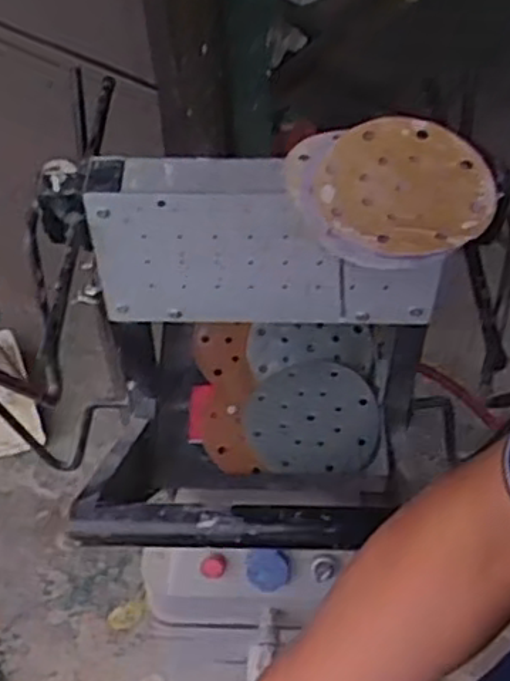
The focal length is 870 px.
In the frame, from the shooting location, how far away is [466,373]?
72.48 inches

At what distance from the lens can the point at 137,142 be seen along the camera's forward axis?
1.36m

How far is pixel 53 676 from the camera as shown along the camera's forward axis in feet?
4.89

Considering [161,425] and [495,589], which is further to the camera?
[161,425]

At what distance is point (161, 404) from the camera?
977mm

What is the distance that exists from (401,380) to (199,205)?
1.071 ft

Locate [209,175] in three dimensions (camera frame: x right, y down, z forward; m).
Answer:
(-0.039, -0.141, 0.752)

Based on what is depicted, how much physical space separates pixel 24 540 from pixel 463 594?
136.4 cm

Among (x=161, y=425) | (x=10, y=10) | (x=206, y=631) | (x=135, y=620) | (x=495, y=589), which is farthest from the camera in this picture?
(x=135, y=620)

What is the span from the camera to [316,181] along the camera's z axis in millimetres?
742

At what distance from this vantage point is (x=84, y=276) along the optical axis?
1008 millimetres

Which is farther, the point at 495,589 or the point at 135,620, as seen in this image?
the point at 135,620

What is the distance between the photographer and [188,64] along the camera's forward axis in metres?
1.20

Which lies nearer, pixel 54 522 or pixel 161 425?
pixel 161 425

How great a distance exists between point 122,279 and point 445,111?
7.086 ft

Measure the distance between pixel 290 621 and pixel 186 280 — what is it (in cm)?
49.9

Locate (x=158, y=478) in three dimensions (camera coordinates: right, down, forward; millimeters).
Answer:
(-109, 156, 970)

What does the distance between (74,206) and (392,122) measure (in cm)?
28.1

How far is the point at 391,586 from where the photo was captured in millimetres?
481

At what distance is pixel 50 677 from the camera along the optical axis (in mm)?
1487

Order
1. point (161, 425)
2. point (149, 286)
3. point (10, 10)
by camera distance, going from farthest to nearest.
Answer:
point (10, 10) > point (161, 425) > point (149, 286)

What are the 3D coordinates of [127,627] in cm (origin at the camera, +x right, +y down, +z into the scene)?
(-23.6, 53.1, 157.1)

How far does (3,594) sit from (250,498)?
883 mm
